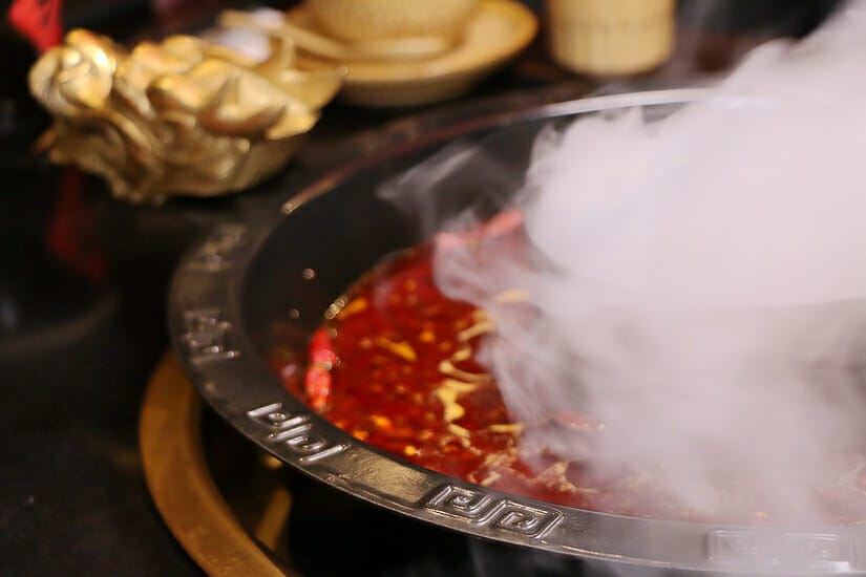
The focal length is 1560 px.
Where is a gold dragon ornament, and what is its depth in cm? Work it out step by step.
Position in the image: (176, 111)
Edge pixels: (34, 94), (317, 113)
Size in the image = sqrt((317 - 34)^2 + (113 - 94)^2) = 284 px
Real size ≈ 12.5 cm
Depth = focal length * real size / size in the image = 1560 * 12.5 / 284 = 68.7 cm
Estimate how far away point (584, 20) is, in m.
0.811
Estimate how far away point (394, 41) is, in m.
0.808
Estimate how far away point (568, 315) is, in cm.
58.2
